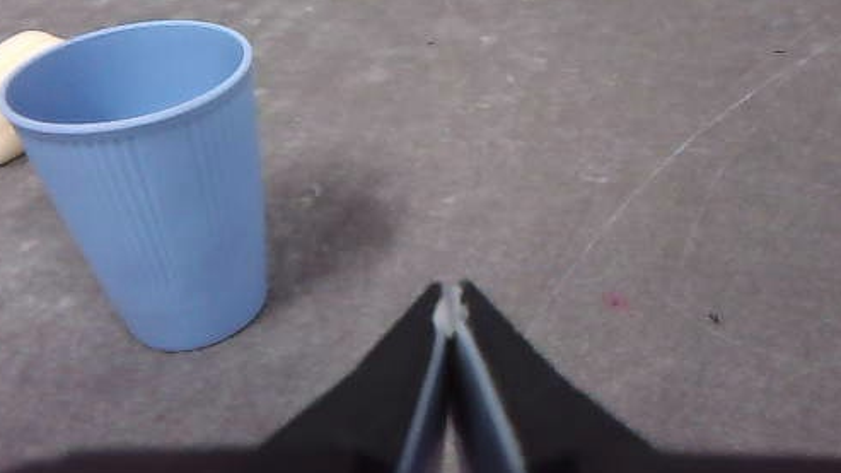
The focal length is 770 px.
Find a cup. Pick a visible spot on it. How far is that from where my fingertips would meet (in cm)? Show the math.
Where the fingertips would meet: pixel (451, 301), depth: about 13.4 cm
Cup: pixel (149, 186), depth: about 24.3 cm
Forward = object depth - fingertip depth = 24.3 - 13.4 = 10.9 cm
Right of the fingertips: about -9.5 cm
Down from the fingertips: about -1.5 cm
Straight-line distance = sqrt(forward^2 + right^2 + down^2) = sqrt(10.9^2 + (-9.5)^2 + (-1.5)^2) = 14.5 cm
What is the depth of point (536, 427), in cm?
8.4
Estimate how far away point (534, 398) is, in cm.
9.0
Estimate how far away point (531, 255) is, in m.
0.329
